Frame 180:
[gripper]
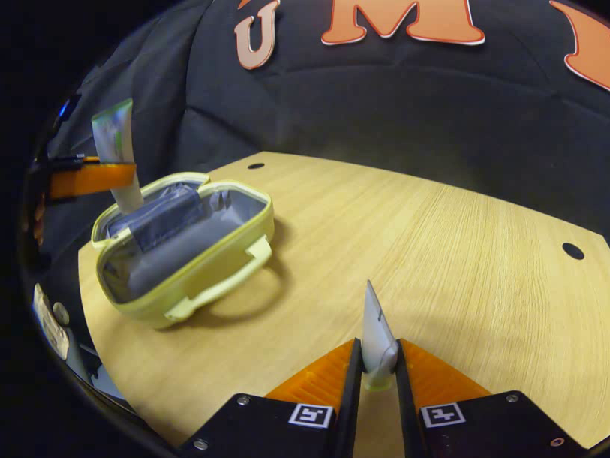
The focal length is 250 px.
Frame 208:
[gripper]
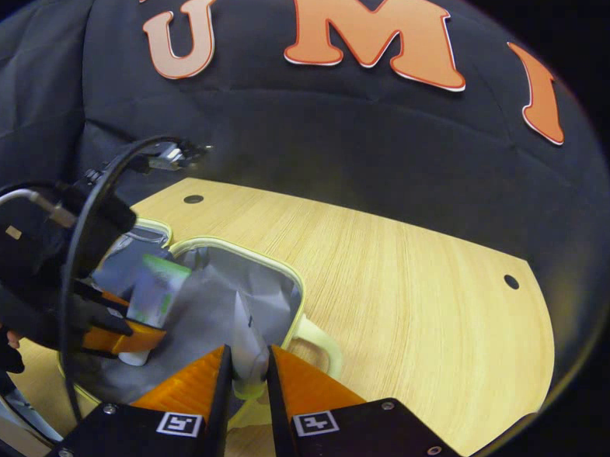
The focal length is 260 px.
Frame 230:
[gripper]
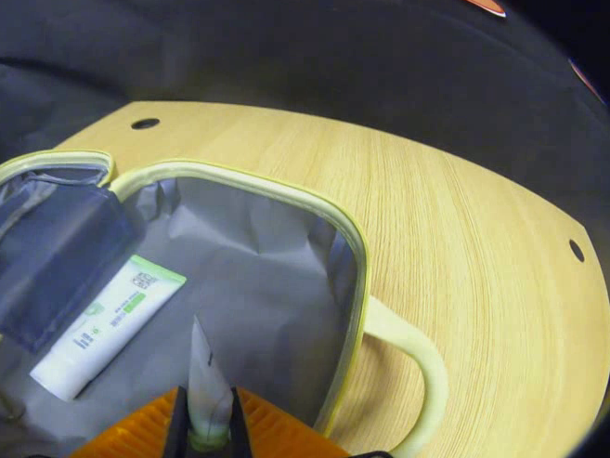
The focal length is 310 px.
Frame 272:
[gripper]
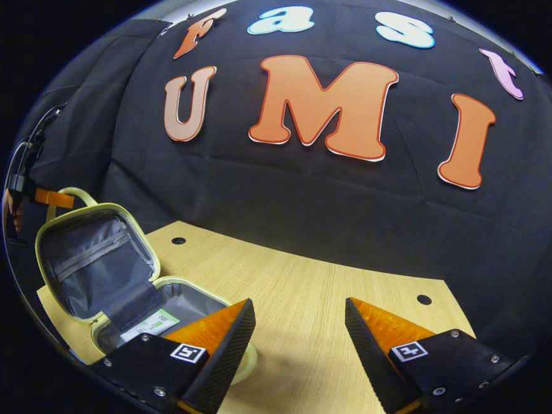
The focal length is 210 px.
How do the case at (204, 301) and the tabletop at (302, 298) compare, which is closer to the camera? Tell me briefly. The case, by the look of it.
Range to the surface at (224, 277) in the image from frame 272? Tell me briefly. Somewhere near 0.507 meters.
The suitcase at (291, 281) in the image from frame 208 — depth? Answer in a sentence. It's 0.319 meters away.
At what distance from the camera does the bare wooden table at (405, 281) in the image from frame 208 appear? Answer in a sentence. The camera is 0.425 meters from the bare wooden table at (405, 281) in the image from frame 208.
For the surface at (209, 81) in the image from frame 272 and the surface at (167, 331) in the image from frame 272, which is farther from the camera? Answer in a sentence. The surface at (209, 81) in the image from frame 272 lies farther out.
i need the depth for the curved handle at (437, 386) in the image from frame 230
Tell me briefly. Maybe 0.140 meters.
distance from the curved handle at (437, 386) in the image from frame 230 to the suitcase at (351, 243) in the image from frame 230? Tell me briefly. Roughly 0.124 meters.
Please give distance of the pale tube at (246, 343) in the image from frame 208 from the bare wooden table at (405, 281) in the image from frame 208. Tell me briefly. Around 0.380 meters.
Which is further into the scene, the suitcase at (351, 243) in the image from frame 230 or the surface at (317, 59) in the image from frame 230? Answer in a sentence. The more distant is the surface at (317, 59) in the image from frame 230.
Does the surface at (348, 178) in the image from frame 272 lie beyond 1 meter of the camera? no
